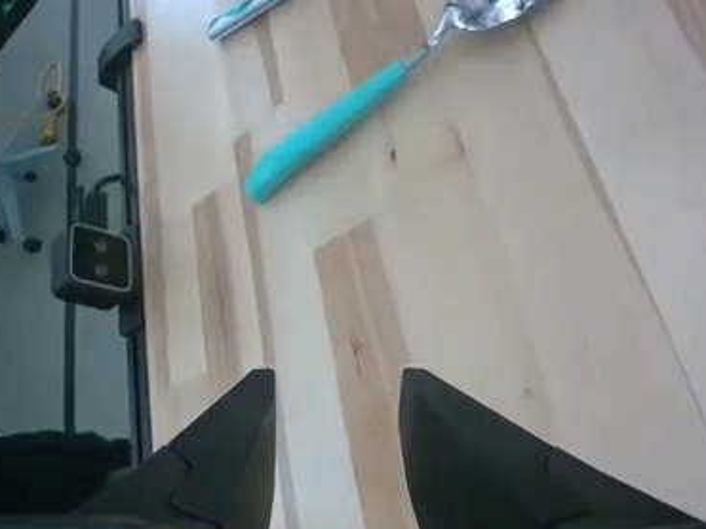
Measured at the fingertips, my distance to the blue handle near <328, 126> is 8.8 inches.
